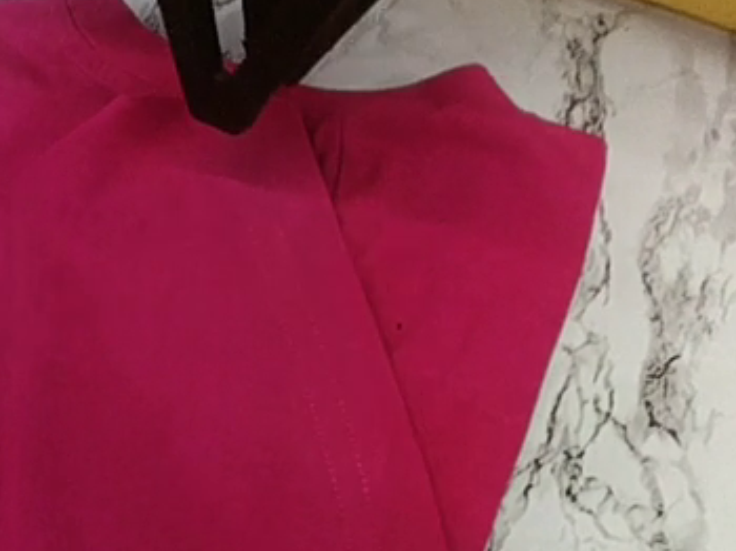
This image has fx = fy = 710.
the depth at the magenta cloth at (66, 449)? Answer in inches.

7 in

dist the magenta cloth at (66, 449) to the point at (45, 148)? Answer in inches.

4 in

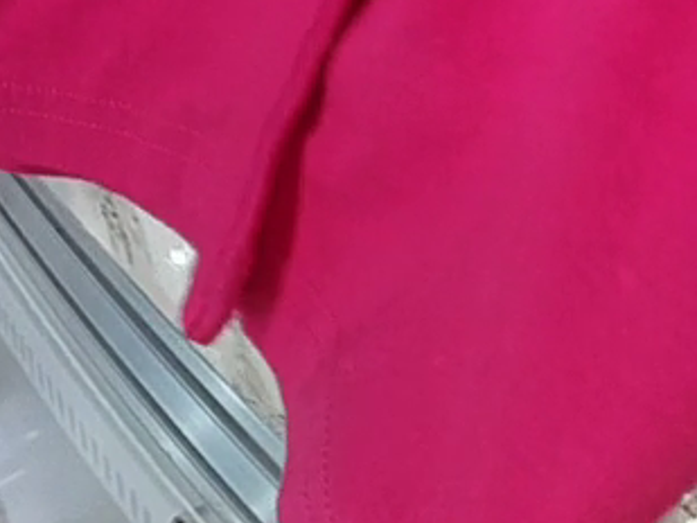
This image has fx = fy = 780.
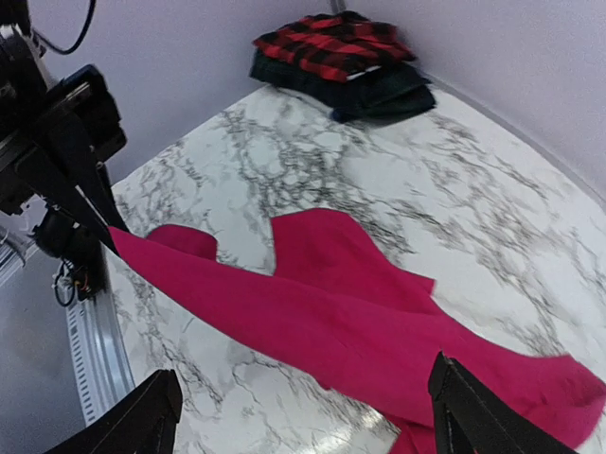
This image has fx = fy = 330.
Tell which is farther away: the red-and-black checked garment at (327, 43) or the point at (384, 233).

the red-and-black checked garment at (327, 43)

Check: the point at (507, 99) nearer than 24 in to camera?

yes

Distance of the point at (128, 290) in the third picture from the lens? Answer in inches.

19 in

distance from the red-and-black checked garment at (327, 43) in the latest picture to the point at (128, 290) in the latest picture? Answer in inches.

22 in

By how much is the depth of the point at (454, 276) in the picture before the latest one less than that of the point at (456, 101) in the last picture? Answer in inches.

16 in

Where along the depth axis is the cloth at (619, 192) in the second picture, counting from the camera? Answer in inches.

3 in

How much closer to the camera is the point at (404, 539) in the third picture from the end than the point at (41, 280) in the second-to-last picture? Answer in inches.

5 in

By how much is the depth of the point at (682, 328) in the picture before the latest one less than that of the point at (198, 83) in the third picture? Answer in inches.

23 in

